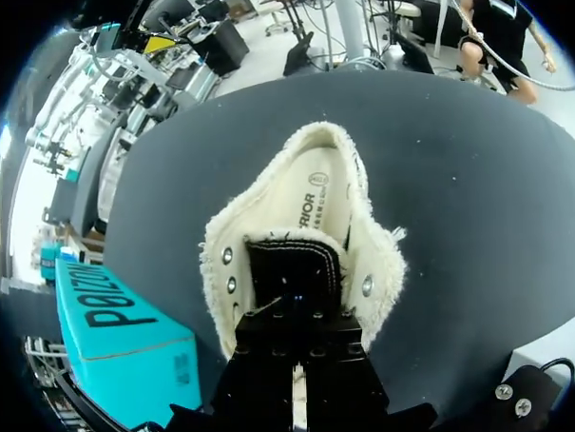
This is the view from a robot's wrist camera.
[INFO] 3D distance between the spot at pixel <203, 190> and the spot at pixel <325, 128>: 17.3 centimeters.
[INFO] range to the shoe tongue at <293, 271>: 12.1 centimeters.
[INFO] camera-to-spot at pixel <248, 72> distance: 157.6 centimeters.
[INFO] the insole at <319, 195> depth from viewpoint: 16.2 centimeters.
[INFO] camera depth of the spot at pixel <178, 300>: 22.1 centimeters.
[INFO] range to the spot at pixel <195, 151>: 27.8 centimeters.
